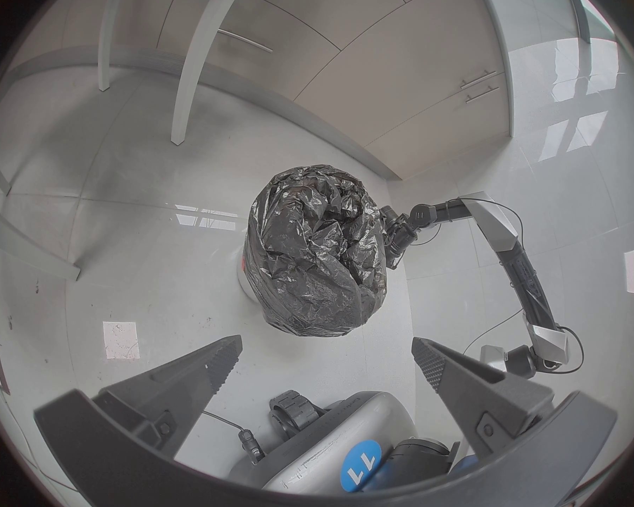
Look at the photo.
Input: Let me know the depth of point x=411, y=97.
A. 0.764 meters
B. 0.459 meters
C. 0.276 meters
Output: B
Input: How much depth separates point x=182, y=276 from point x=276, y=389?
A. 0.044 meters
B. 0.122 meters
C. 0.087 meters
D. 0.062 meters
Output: D
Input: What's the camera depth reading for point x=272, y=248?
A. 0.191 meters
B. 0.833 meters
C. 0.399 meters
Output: A
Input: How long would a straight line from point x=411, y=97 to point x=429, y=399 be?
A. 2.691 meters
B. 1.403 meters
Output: B
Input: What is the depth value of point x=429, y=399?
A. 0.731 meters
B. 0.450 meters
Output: A
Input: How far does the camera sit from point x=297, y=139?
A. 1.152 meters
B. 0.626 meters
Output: B
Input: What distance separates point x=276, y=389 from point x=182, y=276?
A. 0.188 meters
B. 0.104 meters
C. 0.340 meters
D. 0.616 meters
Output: C
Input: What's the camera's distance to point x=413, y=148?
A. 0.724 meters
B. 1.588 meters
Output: A
